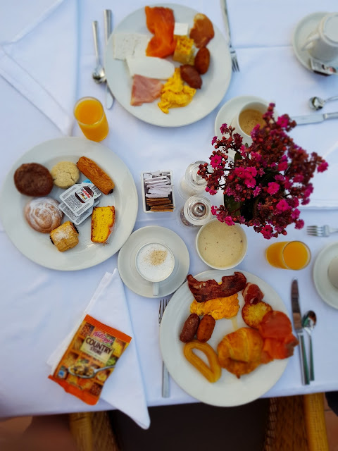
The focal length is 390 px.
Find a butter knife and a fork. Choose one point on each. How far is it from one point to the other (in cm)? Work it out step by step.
Butter knife: pixel (299, 331), depth ~ 79.1 cm
Fork: pixel (163, 366), depth ~ 76.8 cm
Gap across the image ~ 28.3 cm
Depth gap = 79.1 - 76.8 = 2.3 cm
Total distance = sqrt(gap across the image**2 + depth gap**2) = sqrt(28.3**2 + 2.3**2) = 28.4 cm
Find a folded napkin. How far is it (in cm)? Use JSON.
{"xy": [129, 362], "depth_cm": 76.5}
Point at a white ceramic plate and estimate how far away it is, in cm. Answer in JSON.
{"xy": [223, 327], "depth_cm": 78.2}
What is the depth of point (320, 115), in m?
0.827
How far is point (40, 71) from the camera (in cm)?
81.1
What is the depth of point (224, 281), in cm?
77.3
